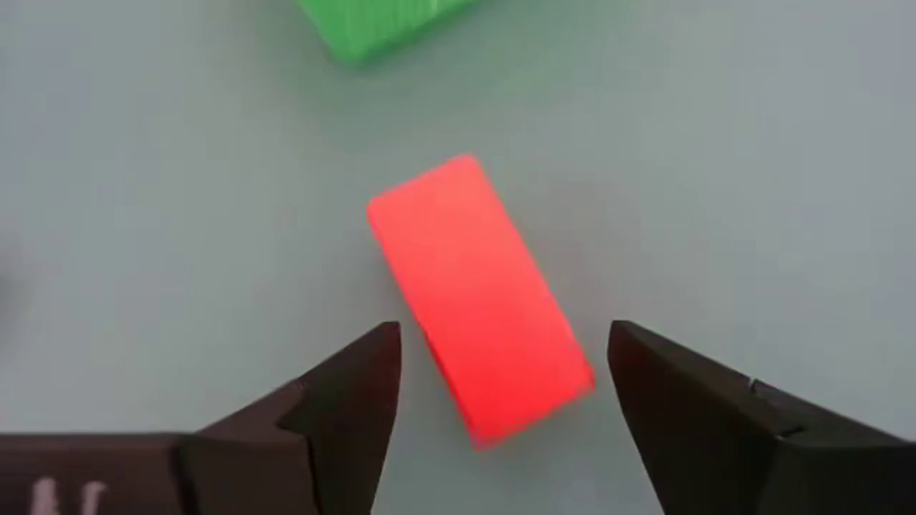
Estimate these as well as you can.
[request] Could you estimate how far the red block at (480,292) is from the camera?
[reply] It's 10.3 centimeters away.
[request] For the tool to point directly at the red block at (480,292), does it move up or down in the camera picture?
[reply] Up, in the camera frame.
